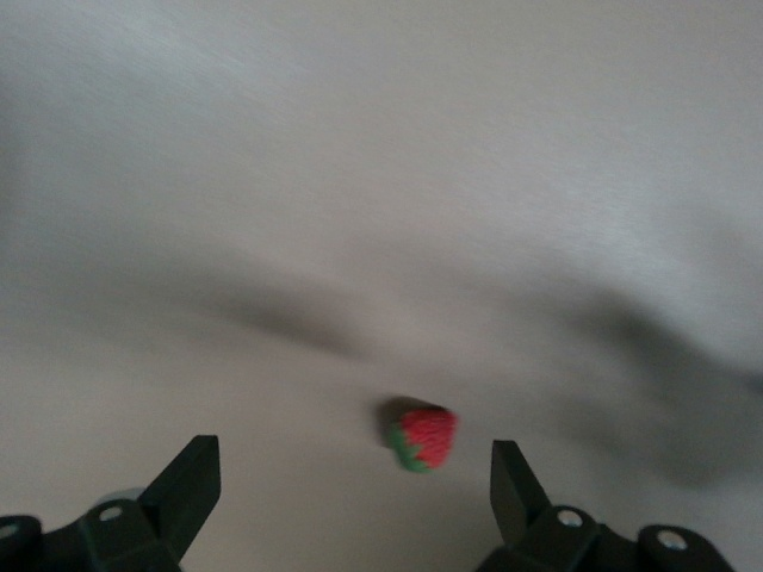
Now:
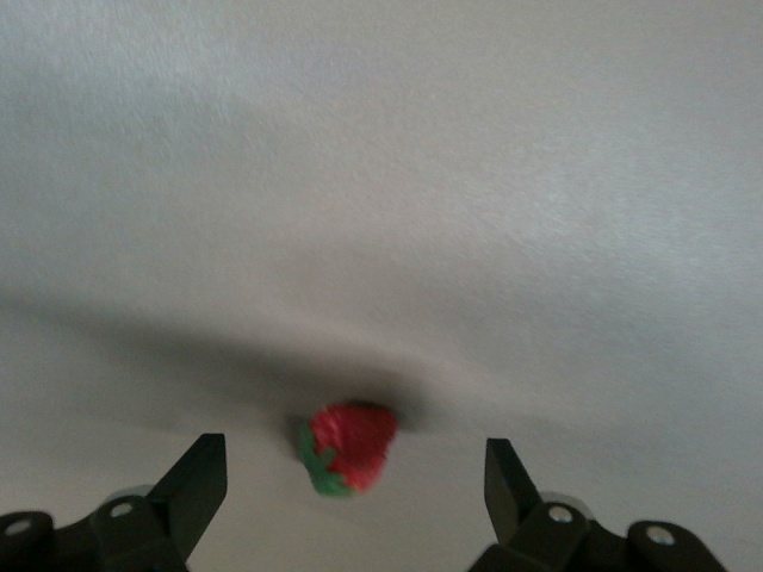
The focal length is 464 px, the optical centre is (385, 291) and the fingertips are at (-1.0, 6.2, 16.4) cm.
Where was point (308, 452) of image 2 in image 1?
[397, 441]
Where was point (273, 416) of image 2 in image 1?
[369, 411]
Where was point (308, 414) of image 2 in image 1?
[393, 410]
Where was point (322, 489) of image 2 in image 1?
[407, 465]
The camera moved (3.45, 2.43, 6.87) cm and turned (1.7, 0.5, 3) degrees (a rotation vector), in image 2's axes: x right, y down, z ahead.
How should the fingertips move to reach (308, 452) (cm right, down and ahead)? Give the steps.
Same point in image 1: (397, 441)
Lens distortion: small
Without the rotation = (397, 441) rotated by (-1.7, -0.5, -3) degrees = (401, 456)
Disparity in x = 401 - 308 = 93 px
Pixels from centre = 401 - 385 = 16 px
Depth = (focal length * move right - pixels from centre * move ahead) / disparity = (464 * 3.45 - 16 * 6.87) / 93 = (1600.8 - 109.92) / 93 = 1490.88 / 93 = 16.0 cm
Right of the camera = (x - centre x) * depth / focal length = (308 - 385) * 16.0 / 464 = -2.7 cm
Down from the camera = (y - centre y) * depth / focal length = (452 - 291) * 16.0 / 464 = 5.6 cm
From the fingertips = (right, down, depth) - fingertips = (-2.7, 5.6, 16.0) - (-1.0, 6.2, 16.4) = (-1.7, -0.6, -0.4) cm
Between the fingers? yes
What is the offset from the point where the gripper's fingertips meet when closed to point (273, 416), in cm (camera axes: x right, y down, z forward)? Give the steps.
Same point in image 1: (369, 411)
Lens distortion: small
Without the rotation = (369, 411) rotated by (-1.7, -0.5, -3) degrees = (372, 427)
Disparity in x = 372 - 273 = 99 px
Pixels from centre = 372 - 385 = -13 px
Depth = (focal length * move right - pixels from centre * move ahead) / disparity = (464 * 3.45 - (-13) * 6.87) / 99 = (1600.8 - (-89.31)) / 99 = 1690.11 / 99 = 17.1 cm
Right of the camera = (x - centre x) * depth / focal length = (273 - 385) * 17.1 / 464 = -4.1 cm
Down from the camera = (y - centre y) * depth / focal length = (416 - 291) * 17.1 / 464 = 4.6 cm
From the fingertips = (right, down, depth) - fingertips = (-4.1, 4.6, 17.1) - (-1.0, 6.2, 16.4) = (-3.1, -1.6, 0.7) cm
Between the fingers? maybe
